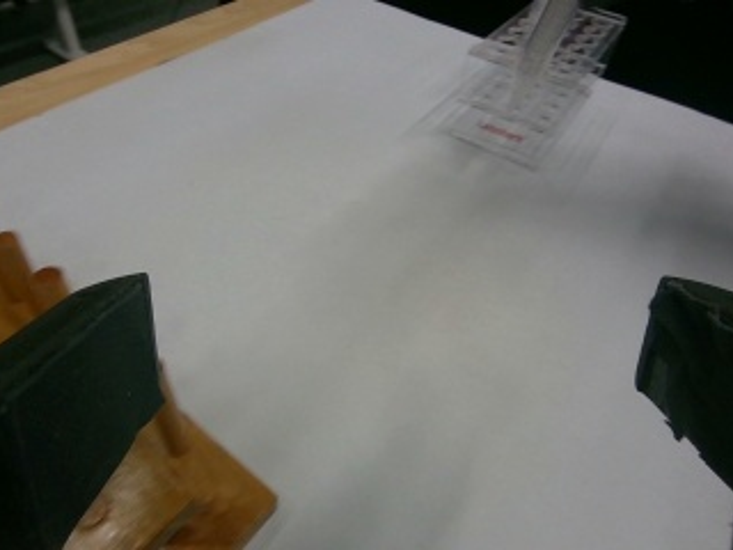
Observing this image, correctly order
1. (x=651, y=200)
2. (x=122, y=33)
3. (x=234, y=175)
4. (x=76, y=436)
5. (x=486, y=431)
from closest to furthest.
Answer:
1. (x=76, y=436)
2. (x=486, y=431)
3. (x=234, y=175)
4. (x=651, y=200)
5. (x=122, y=33)

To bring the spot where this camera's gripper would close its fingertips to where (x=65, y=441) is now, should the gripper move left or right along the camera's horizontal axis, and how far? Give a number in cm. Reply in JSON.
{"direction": "left", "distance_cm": 4.6}

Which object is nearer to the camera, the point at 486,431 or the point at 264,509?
the point at 264,509

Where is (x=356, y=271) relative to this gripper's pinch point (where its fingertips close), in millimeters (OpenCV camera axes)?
(-12, -10, 188)

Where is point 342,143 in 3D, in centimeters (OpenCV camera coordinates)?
(-1.9, -10.4, 39.2)

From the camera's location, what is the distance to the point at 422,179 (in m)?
0.372

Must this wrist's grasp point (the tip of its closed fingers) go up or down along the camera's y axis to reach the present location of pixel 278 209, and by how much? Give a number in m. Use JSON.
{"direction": "up", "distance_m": 0.051}

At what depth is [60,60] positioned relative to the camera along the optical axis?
1.603 metres

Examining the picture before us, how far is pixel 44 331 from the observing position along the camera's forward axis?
6.8 cm

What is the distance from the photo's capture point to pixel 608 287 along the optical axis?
0.316 m

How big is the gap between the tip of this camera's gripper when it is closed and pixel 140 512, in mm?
87

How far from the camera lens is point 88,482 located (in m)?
0.069

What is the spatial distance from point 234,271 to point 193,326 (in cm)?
4.4

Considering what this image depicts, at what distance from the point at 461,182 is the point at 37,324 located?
13.19 inches

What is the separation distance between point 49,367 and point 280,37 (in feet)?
1.696

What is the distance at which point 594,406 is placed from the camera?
0.256 meters

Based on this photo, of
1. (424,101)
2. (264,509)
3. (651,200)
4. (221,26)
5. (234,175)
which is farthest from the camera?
(221,26)

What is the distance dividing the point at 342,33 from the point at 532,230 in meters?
0.323

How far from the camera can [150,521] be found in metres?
0.129

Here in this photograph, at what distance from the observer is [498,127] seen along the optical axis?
0.396 meters

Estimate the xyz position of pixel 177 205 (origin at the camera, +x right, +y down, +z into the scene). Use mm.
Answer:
(-124, -46, 323)

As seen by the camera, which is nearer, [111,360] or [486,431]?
[111,360]

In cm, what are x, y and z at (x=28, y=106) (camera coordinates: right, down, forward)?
(-28.9, -14.4, 41.3)

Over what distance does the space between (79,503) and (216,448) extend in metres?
0.146

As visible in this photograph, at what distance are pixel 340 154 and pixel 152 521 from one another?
0.299m

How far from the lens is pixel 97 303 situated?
0.246ft

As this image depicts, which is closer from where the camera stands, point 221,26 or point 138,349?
point 138,349
